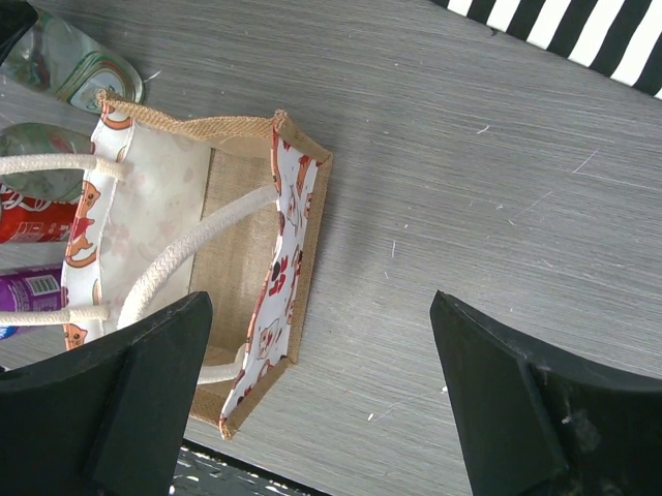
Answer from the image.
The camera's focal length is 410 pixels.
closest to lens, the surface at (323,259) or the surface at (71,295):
the surface at (71,295)
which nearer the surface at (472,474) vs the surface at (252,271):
the surface at (472,474)
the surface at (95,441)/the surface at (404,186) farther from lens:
the surface at (404,186)
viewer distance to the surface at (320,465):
42.1 centimeters
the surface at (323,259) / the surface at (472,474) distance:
30.4 centimeters
